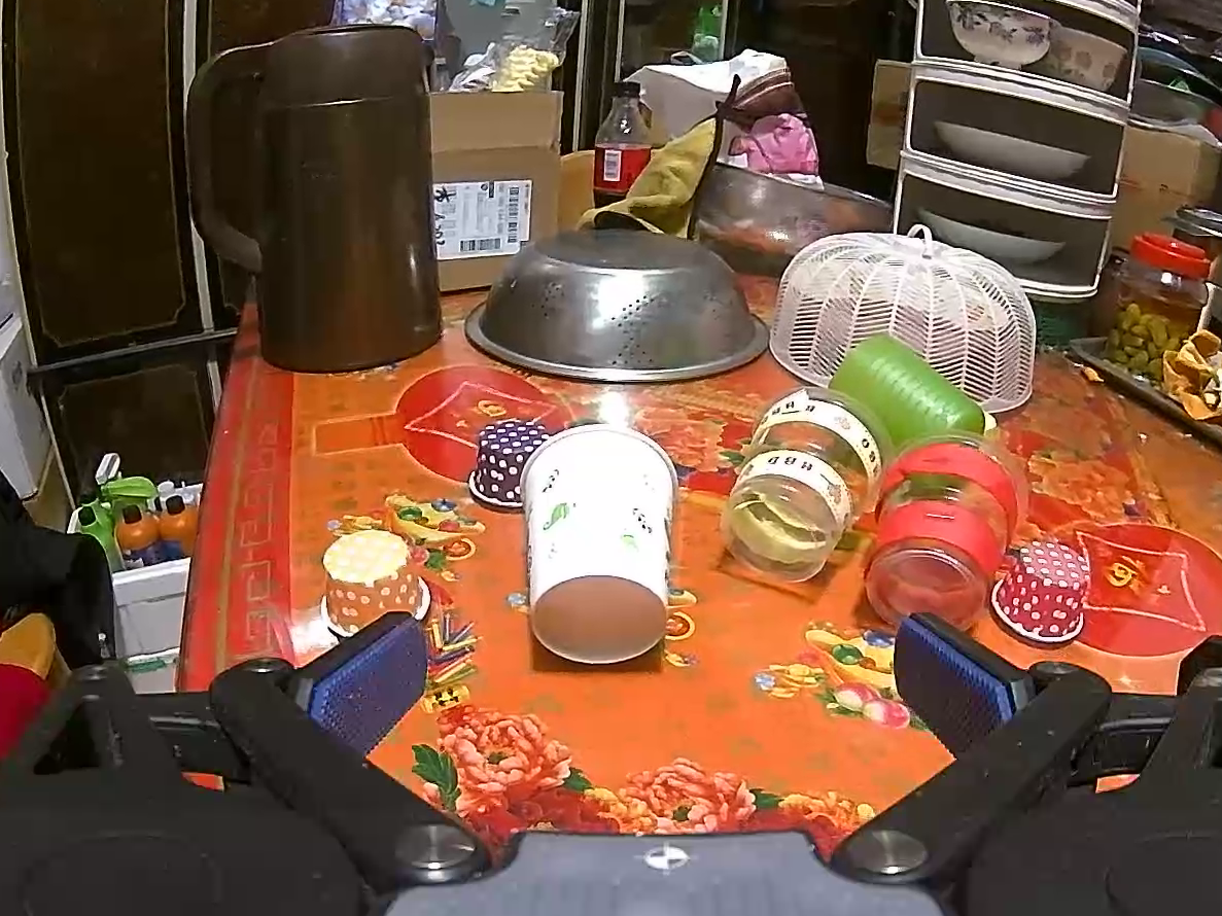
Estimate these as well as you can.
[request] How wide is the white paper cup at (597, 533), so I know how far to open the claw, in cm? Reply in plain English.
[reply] The physical width of the white paper cup at (597, 533) comes out to 5.5 cm.
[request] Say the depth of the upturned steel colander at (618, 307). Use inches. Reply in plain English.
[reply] The range from the camera to the upturned steel colander at (618, 307) is 22.1 in.
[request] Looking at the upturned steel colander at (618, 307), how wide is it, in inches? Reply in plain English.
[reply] The width of the upturned steel colander at (618, 307) is 8.6 in.
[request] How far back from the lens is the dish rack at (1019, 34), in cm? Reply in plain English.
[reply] Seen from the camera, the dish rack at (1019, 34) lies at a depth of 55.5 cm.
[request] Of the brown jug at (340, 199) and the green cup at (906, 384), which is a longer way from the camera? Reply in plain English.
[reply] Of the brown jug at (340, 199) and the green cup at (906, 384), the one farther from the camera is the brown jug.
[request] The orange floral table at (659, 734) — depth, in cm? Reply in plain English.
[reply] The orange floral table at (659, 734) appears at a camera distance of 26.8 cm.
